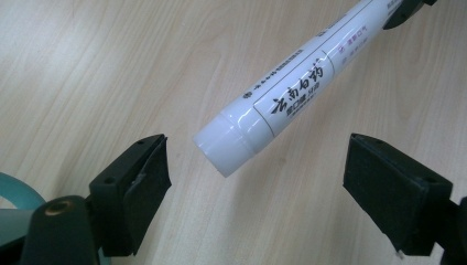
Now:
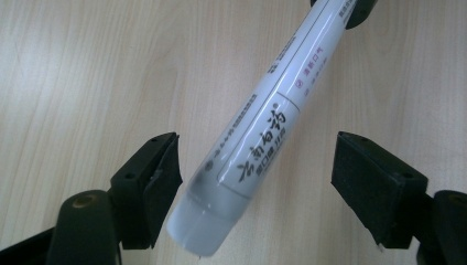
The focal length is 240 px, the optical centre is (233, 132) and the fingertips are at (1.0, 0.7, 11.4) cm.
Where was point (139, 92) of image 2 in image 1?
[181, 66]
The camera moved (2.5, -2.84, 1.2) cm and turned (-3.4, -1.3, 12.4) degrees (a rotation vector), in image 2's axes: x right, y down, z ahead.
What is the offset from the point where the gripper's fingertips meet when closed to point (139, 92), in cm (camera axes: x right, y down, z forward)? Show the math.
In image 1: (181, 66)
Lens distortion: small
With the camera's turn undone = (181, 66) rotated by (3.4, 1.3, -12.4) degrees = (171, 63)
Disparity in x = 171 - 139 = 32 px
Pixels from centre = 171 - 233 = -62 px
Depth = (focal length × move right - pixels from centre × move ahead) / disparity = (240 × 2.5 - (-62) × 1.2) / 32 = (600 - (-74.4)) / 32 = 674.4 / 32 = 21.1 cm
Right of the camera ≈ -8.4 cm
Down from the camera ≈ -3.6 cm
From the fingertips = (right, down, depth) - fingertips = (-8.4, -3.6, 21.1) - (1.0, 0.7, 11.4) = (-9.4, -4.3, 9.7) cm
Between the fingers? no
